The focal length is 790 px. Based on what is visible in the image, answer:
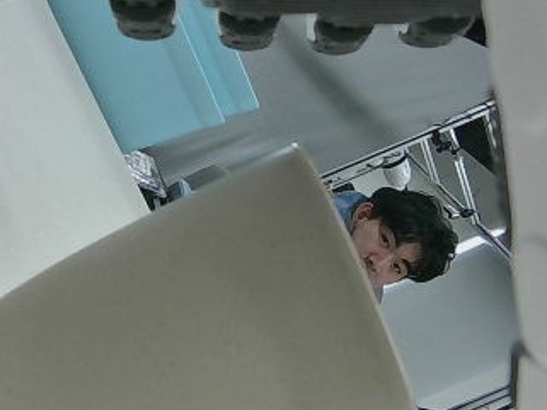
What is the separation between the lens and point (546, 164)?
0.263 feet

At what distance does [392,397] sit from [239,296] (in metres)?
0.036

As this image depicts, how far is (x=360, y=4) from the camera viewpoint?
94 mm

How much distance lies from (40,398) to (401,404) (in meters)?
0.075

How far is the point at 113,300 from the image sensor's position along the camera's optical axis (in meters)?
0.167

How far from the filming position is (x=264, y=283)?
0.159 meters

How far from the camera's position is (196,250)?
0.544 ft

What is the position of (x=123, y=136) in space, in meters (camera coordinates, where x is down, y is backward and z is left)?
(-0.055, -0.640, 0.122)

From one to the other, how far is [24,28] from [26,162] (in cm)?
14.5

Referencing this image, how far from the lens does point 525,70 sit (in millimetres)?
78

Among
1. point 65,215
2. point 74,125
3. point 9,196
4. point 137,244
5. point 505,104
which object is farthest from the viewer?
point 74,125

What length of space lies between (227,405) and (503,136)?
9.3 cm

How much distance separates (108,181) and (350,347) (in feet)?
1.303

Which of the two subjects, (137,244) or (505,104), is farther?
(137,244)

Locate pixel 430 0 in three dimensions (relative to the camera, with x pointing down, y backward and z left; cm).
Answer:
(-2.4, -9.3, -1.8)

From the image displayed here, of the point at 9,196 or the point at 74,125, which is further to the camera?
the point at 74,125

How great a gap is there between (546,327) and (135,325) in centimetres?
9.4

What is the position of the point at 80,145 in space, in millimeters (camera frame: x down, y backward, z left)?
(-37, -489, 120)

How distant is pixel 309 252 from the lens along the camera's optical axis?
0.522 ft

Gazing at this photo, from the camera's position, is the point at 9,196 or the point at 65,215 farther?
the point at 65,215

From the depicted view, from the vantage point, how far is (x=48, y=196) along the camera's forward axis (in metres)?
0.373

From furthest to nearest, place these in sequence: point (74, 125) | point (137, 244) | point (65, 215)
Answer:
point (74, 125) → point (65, 215) → point (137, 244)

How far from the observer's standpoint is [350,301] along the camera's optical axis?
0.510ft
